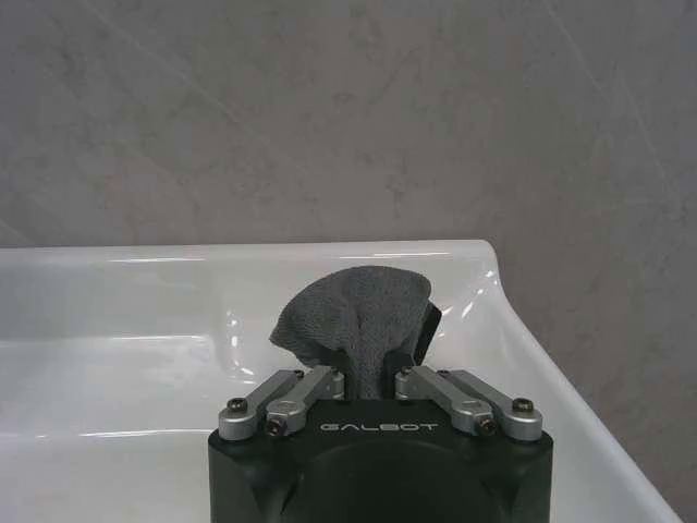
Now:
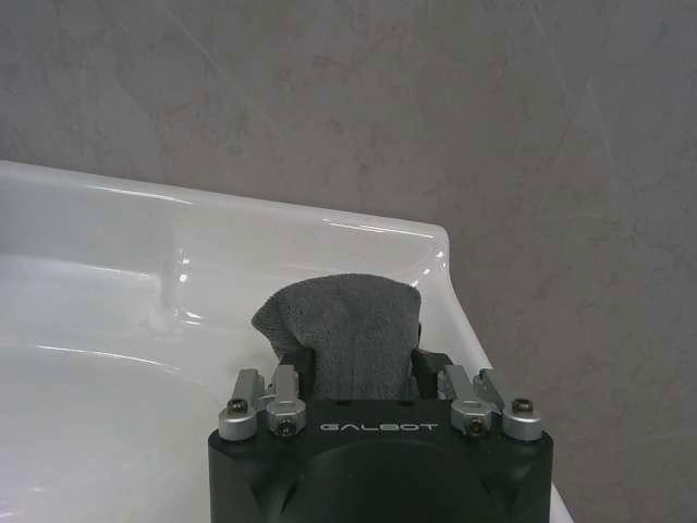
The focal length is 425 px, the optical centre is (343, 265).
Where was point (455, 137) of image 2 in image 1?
[487, 149]
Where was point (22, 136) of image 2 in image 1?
[58, 222]
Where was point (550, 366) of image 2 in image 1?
[612, 358]
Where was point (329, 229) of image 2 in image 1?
[373, 263]
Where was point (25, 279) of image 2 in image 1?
[83, 363]
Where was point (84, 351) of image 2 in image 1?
[156, 431]
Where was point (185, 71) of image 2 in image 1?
[208, 131]
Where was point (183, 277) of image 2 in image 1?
[234, 340]
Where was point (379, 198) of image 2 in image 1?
[417, 222]
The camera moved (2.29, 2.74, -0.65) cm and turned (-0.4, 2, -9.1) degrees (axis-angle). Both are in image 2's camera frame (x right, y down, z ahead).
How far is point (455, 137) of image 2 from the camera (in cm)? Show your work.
In image 1: (487, 149)
Lens distortion: small
Without the rotation = (487, 149) rotated by (0.4, -2, 9.1) degrees = (487, 170)
Disparity in y = 170 - 137 = 33 px
Pixels from centre = 170 - 265 = -95 px
Depth = (focal length * move down - pixels from centre * move ahead) / disparity = (425 * 2.74 - (-95) * (-0.65)) / 33 = (1164.5 - 61.75) / 33 = 1102.75 / 33 = 33.4 cm
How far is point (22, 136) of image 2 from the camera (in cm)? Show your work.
In image 1: (58, 222)
Lens distortion: small
Without the rotation = (58, 222) rotated by (0.4, -2, 9.1) degrees = (47, 171)
Disparity in y = 171 - 136 = 35 px
Pixels from centre = 171 - 265 = -94 px
Depth = (focal length * move down - pixels from centre * move ahead) / disparity = (425 * 2.74 - (-94) * (-0.65)) / 35 = (1164.5 - 61.1) / 35 = 1103.4 / 35 = 31.5 cm
